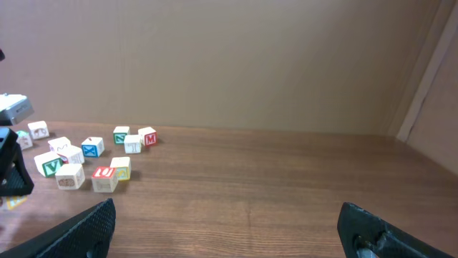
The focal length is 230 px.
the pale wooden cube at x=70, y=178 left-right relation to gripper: Left.
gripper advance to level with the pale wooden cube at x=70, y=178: 9.0 in.
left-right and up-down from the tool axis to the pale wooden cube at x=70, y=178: 9.9 in left, 6.1 in down.
